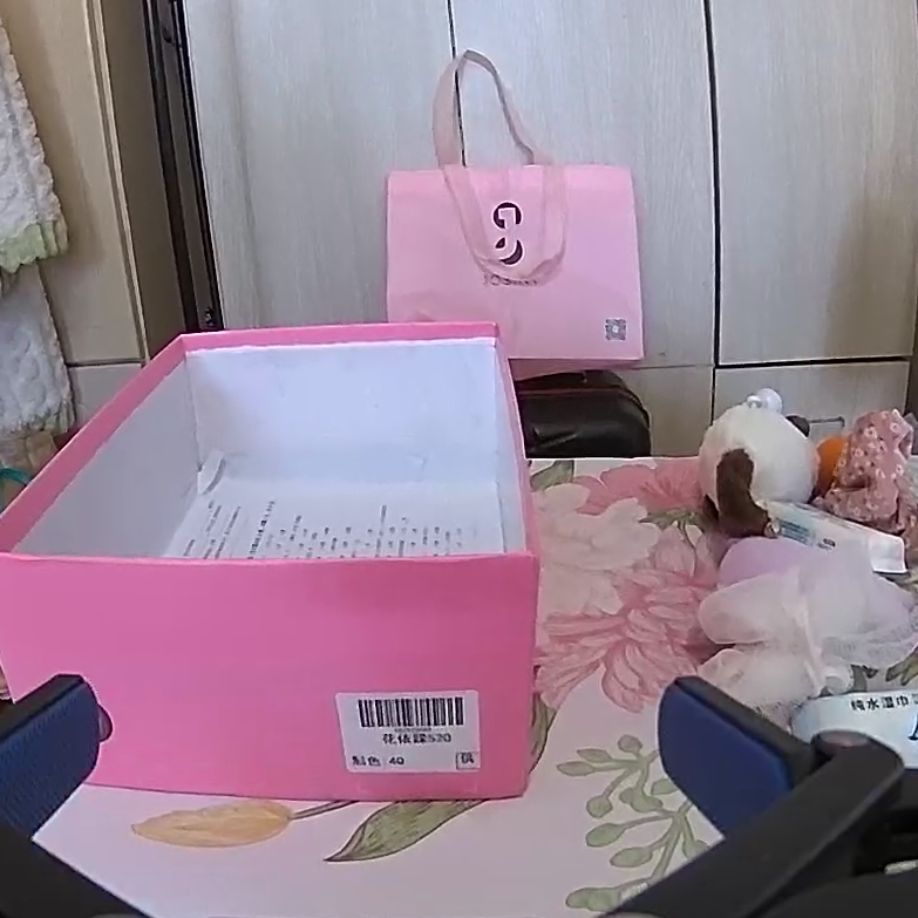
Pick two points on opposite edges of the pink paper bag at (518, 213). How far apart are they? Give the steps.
Physical size ≈ 31.0 cm
Endpoints: (388, 213), (634, 213)
Size in the image = 634 − 388 = 246 px
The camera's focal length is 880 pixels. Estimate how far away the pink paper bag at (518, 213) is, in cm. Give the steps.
Depth = focal length × physical size ÷ size in the image = 880 × 31.0 ÷ 246 = 110.9 cm
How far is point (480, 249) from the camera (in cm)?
105.2
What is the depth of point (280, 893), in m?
0.282
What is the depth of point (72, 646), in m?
0.305
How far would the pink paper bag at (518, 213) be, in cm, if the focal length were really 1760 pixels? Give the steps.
Depth = focal length × physical size ÷ size in the image = 1760 × 31.0 ÷ 246 = 221.8 cm
